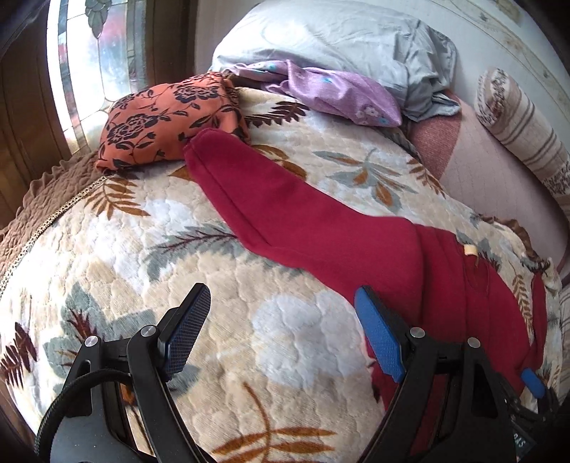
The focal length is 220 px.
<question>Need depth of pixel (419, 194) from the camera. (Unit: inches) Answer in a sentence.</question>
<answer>Seen from the camera, pixel (419, 194) lies at a depth of 12.6 inches.</answer>
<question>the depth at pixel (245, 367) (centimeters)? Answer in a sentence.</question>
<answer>In camera coordinates, pixel (245, 367) has a depth of 14.1 centimeters.</answer>
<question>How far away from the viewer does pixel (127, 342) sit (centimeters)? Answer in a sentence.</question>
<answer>Looking through the camera, pixel (127, 342) is about 6.4 centimeters away.</answer>
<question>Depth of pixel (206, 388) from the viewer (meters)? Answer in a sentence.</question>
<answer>Pixel (206, 388) appears at a camera distance of 0.124 meters.</answer>
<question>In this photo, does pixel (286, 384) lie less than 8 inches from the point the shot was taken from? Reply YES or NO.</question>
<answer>YES</answer>
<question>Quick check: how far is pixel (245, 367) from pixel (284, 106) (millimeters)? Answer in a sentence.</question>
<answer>Pixel (245, 367) and pixel (284, 106) sit about 421 millimeters from each other.</answer>
